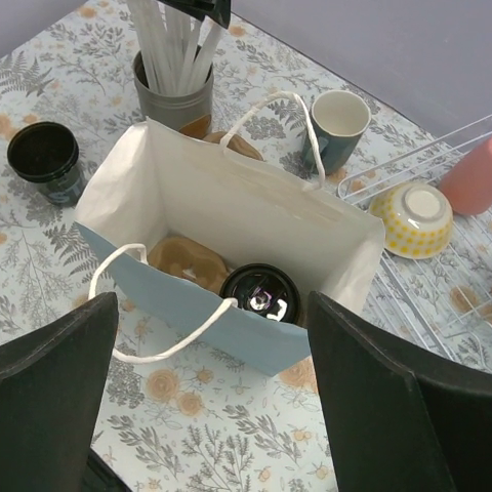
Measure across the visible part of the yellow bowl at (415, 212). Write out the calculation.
True size ≈ 10.8 cm
Opposite edges: (399, 186), (431, 256)
Size in pixels = √((431 − 399)² + (256 − 186)²) = 77 px
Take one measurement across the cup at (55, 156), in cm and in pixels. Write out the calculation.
True size ≈ 8.3 cm
Opposite edges: (33, 184), (73, 136)
Size in pixels = √((73 − 33)² + (184 − 136)²) = 62 px
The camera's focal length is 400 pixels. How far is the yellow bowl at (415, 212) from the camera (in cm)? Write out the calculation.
Depth = focal length × true size ÷ size in pixels = 400 × 10.8 ÷ 77 = 56.1 cm
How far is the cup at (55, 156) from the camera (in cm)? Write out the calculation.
Depth = focal length × true size ÷ size in pixels = 400 × 8.3 ÷ 62 = 53.5 cm
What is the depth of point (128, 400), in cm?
50.4
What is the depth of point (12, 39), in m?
0.759
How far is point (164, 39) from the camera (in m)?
0.524
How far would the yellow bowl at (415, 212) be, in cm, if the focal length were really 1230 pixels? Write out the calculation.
Depth = focal length × true size ÷ size in pixels = 1230 × 10.8 ÷ 77 = 172.5 cm
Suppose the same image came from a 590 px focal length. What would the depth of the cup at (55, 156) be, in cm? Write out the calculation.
Depth = focal length × true size ÷ size in pixels = 590 × 8.3 ÷ 62 = 79.0 cm
